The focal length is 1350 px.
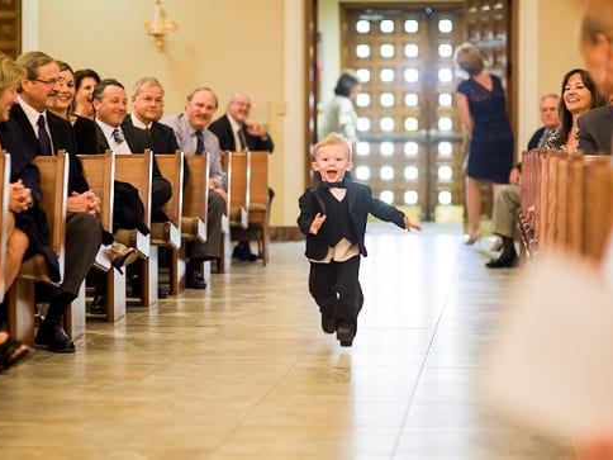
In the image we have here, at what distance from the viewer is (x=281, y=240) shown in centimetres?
1362

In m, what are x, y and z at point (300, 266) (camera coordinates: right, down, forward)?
(-0.05, 0.29, 10.76)

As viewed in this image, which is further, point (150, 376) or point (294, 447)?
point (150, 376)

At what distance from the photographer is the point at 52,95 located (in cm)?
702

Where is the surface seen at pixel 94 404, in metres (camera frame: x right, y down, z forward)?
(-0.77, 0.63, 4.89)

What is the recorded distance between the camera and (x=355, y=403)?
4.90 metres

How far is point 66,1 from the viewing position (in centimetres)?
1359

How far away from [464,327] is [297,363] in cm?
142

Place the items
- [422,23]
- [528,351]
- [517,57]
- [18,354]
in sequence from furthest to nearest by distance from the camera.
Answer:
1. [422,23]
2. [517,57]
3. [18,354]
4. [528,351]

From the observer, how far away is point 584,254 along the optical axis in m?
3.13

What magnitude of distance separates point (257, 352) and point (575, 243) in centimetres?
303

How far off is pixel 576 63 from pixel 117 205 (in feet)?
22.7

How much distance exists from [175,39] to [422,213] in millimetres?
5353

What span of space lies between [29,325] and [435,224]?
10656 millimetres

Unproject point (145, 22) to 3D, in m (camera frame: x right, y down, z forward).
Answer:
(-1.61, -2.08, 13.49)

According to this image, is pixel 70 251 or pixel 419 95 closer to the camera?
pixel 70 251

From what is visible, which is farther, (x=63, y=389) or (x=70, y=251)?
(x=70, y=251)

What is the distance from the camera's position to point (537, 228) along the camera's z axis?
20.3 feet

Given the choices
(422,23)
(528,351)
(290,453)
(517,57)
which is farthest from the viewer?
(422,23)

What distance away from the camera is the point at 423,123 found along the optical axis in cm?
1785

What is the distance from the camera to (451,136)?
17.6 meters

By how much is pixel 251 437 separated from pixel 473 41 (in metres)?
10.2

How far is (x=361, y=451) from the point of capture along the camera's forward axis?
13.4ft
